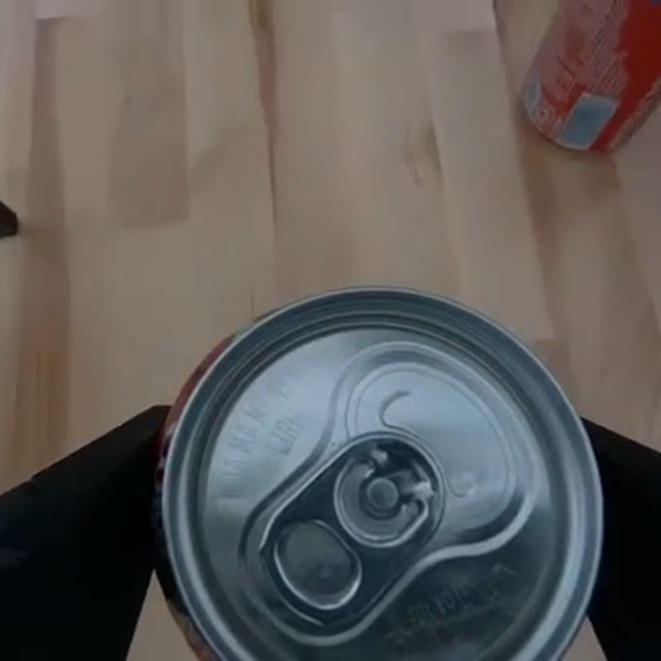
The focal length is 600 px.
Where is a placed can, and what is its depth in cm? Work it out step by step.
Position in the image: (380, 502)
Edges: (162, 475), (595, 472)
Size in the image = sqrt((595 - 162)^2 + (475 - 472)^2) = 433 px
True size ≈ 5.4 cm
Distance from the camera = focal length * true size / size in the image = 600 * 5.4 / 433 = 7.5 cm
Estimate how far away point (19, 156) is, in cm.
34.3
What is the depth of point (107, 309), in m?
0.312
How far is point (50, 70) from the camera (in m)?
0.359
